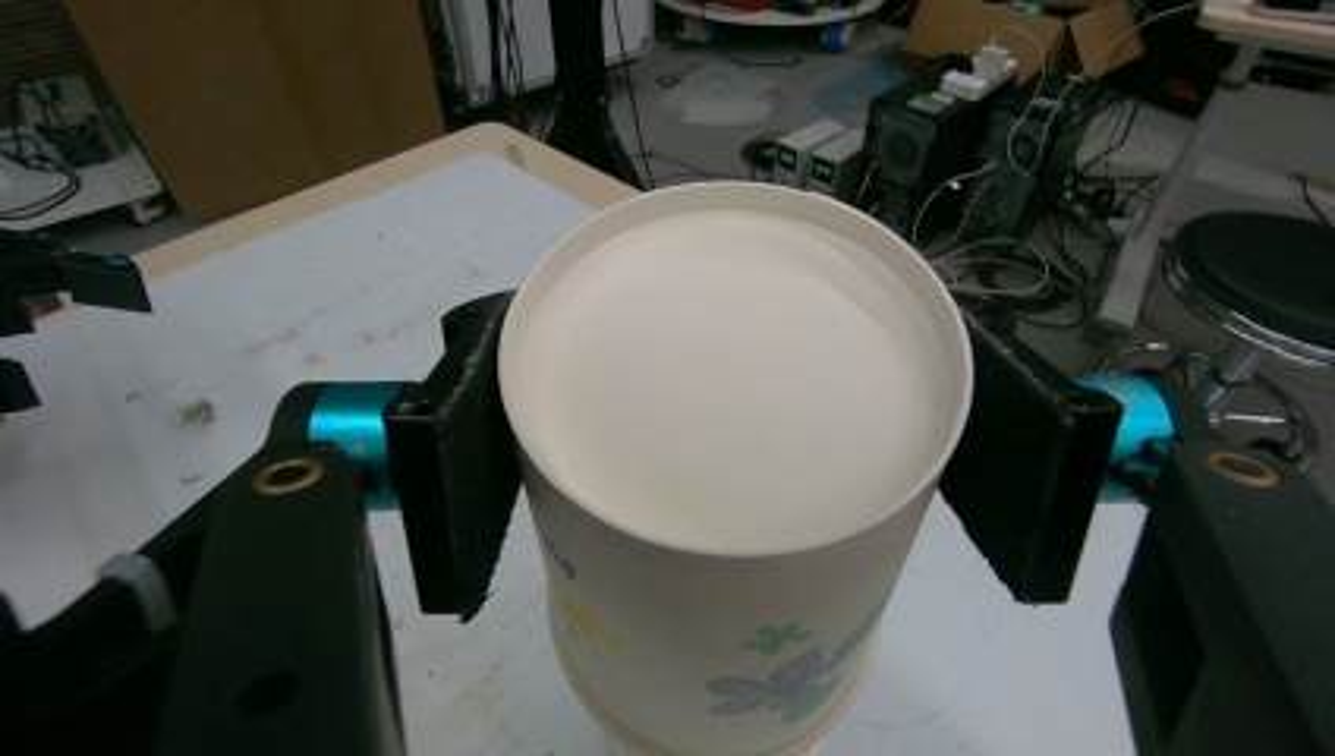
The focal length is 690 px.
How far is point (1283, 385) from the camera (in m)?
1.347
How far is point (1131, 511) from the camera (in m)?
0.376
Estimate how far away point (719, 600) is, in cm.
7.9
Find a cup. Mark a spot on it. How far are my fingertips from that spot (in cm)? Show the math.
Where the fingertips would meet: pixel (720, 417), depth ≈ 11.2 cm
Cup: pixel (738, 370), depth ≈ 9.2 cm
Forward = object depth − fingertip depth = 9.2 − 11.2 = -2.0 cm
Right of the fingertips ≈ 0.1 cm
Down from the fingertips ≈ -0.7 cm
Total distance = √(forward² + right² + down²) = √((-2.0)² + 0.1² + (-0.7)²) = 2.1 cm
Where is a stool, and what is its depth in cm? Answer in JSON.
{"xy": [1248, 259], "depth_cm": 90.6}
